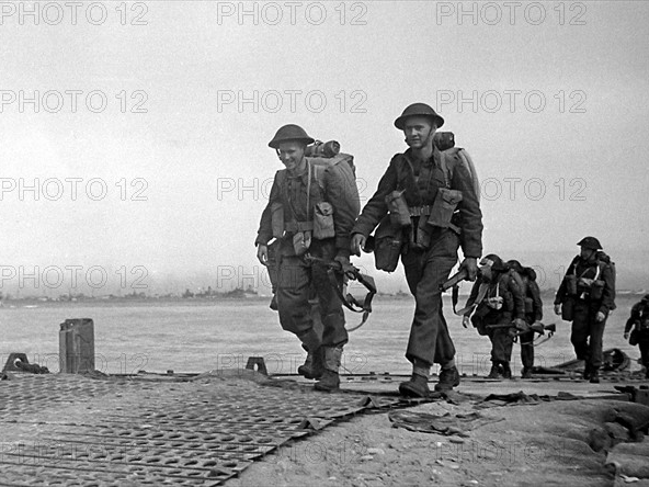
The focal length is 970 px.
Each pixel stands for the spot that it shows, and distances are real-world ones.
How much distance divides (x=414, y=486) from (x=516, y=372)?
1241cm

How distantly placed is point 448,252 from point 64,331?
445 cm

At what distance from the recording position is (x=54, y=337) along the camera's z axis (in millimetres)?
29000

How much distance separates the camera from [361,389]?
8320mm

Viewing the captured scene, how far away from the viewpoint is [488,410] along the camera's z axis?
674 cm

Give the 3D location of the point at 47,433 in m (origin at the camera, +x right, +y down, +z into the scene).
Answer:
(-1.70, 1.17, 5.96)

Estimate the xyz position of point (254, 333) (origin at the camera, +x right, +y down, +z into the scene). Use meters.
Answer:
(-2.23, 2.90, 31.16)

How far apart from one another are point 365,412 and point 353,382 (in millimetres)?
3099

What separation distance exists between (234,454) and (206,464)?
0.68 ft

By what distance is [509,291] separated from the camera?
13156mm

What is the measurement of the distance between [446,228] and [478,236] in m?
0.26

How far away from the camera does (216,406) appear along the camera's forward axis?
6797 millimetres

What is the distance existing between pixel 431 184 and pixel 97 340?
2257cm

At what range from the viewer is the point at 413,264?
7.98m

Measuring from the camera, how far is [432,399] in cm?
736

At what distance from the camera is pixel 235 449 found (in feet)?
17.7

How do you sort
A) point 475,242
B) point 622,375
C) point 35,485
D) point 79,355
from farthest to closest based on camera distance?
point 622,375 → point 79,355 → point 475,242 → point 35,485

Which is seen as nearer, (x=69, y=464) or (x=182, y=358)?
(x=69, y=464)

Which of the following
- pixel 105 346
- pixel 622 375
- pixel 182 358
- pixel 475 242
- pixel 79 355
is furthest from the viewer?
pixel 105 346

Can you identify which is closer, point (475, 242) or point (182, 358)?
point (475, 242)

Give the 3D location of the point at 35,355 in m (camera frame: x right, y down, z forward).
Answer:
(-5.80, 2.25, 19.50)

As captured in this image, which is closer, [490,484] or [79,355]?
[490,484]

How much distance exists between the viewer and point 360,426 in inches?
240
